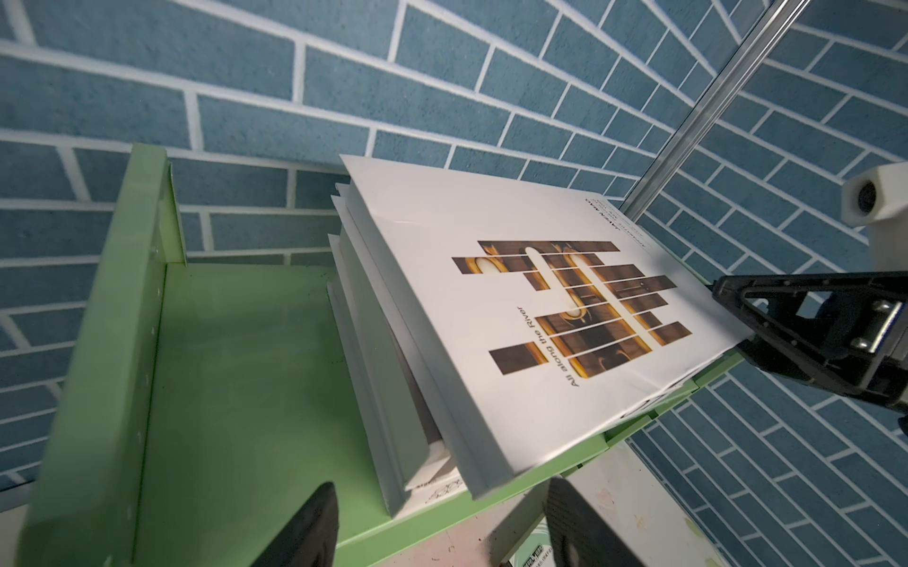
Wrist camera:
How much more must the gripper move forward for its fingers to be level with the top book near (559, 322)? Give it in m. About 0.077 metres.
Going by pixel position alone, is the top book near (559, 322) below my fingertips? No.
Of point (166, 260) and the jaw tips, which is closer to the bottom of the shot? The jaw tips.
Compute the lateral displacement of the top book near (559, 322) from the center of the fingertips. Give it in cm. 6.0 centimetres right.
